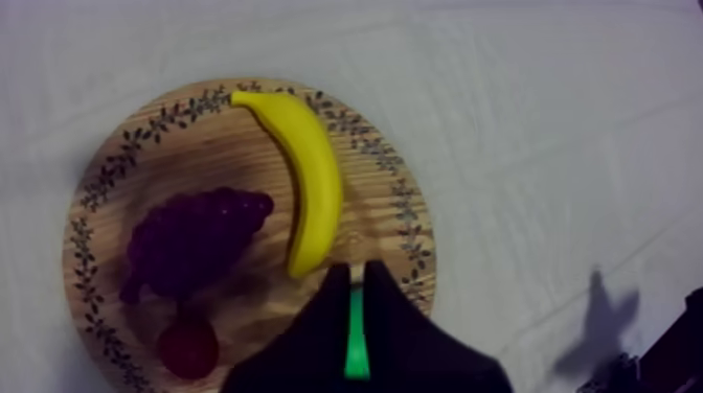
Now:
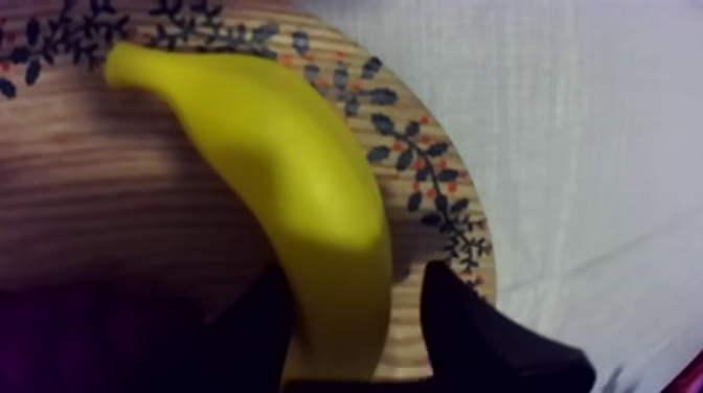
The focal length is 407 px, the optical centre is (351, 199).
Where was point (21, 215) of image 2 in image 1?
[182, 178]
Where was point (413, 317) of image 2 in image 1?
[375, 206]
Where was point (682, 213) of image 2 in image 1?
[591, 141]
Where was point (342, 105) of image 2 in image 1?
[312, 111]
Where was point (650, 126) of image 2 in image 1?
[520, 89]
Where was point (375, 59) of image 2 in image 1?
[321, 92]
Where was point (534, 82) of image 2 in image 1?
[412, 85]
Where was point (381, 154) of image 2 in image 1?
[334, 128]
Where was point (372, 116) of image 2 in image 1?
[326, 114]
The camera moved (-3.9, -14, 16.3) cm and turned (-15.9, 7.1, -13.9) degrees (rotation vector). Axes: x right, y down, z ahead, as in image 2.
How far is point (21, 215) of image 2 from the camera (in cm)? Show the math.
In image 1: (182, 178)
Lens distortion: too large to triangulate
Depth by eye ≈ 10.8 cm
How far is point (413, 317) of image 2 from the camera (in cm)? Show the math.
In image 1: (375, 206)
Lens distortion: small
Corrected for the turn = (375, 206) rotated by (15.9, -7.1, 13.9) degrees = (336, 91)
Parallax in y = 91 − 317 = -226 px
Pixels from centre = 91 − 199 = -108 px
Depth = (focal length × move down − pixels from centre × move ahead) ÷ parallax = (407 × (-14) − (-108) × 16.3) ÷ (-226) = (-5698 − (-1760.4)) ÷ (-226) = -3937.6 ÷ (-226) = 17.4 cm
